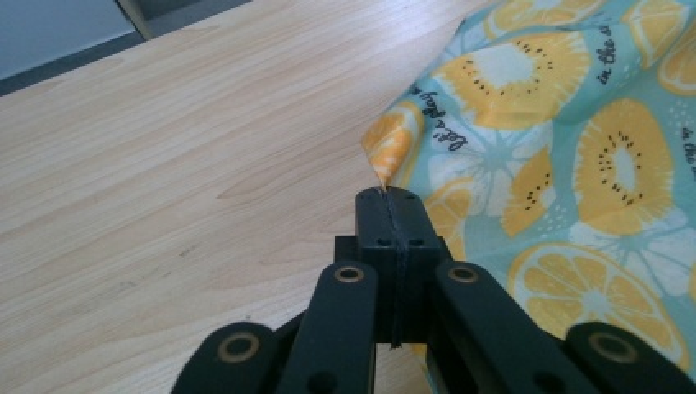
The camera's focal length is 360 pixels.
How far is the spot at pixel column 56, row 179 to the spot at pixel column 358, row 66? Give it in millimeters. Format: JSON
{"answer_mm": 235}
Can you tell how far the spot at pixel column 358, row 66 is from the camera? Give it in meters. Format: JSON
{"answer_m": 0.281}
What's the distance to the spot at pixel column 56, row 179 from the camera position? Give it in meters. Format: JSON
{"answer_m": 0.250}
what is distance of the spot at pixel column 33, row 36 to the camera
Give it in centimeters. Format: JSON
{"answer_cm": 99.8}
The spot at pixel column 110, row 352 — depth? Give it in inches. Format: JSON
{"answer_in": 7.6}
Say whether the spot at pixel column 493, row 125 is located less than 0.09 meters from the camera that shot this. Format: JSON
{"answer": false}
